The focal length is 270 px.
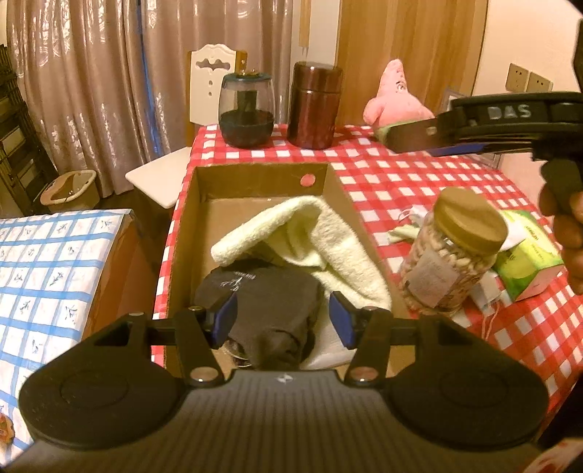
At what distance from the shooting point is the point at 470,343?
66mm

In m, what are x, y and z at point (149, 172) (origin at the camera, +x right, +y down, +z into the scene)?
(-0.615, -0.261, 1.112)

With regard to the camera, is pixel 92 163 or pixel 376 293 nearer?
pixel 376 293

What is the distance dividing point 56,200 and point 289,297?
5.565 ft

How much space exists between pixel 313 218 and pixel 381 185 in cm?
28.9

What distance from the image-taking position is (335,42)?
0.57 meters

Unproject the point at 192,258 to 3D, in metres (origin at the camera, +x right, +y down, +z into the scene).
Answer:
(-0.112, 0.035, 0.318)

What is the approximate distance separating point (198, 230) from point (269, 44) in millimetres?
1322

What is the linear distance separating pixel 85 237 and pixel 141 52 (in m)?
1.07

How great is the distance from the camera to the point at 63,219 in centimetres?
77.8

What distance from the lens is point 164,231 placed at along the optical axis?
4.616ft

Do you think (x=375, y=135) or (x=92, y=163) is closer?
(x=375, y=135)

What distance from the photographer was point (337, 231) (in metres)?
0.28

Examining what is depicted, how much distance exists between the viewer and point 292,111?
568mm

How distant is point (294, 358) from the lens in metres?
0.22

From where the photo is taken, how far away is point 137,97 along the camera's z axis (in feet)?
4.05

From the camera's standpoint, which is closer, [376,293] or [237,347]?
[237,347]

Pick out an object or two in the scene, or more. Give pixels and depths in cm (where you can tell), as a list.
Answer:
- dark folded garment (266, 301): 24.9 cm
- green carton (528, 262)
- bench (419, 182): 51.6 cm
- cardboard box (182, 232): 29.0 cm
- cream towel (310, 244): 29.0 cm
